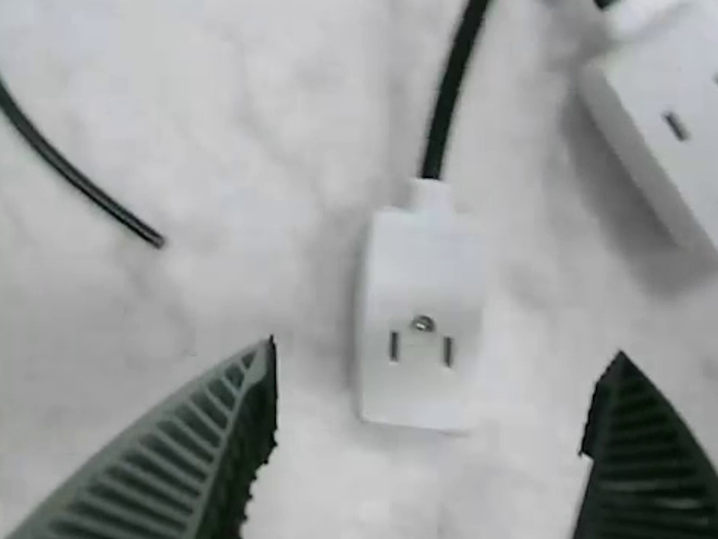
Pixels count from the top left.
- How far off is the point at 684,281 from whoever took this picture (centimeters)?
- That's 15.6 centimeters.
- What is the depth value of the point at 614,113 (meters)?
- The depth is 0.127 meters.
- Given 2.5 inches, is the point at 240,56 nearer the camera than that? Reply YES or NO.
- NO
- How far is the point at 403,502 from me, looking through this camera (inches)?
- 6.8 inches or so.
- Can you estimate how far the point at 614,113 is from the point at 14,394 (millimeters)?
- Close to 150 millimeters.
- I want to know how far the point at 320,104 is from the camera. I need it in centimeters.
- Looks like 13.9 centimeters.
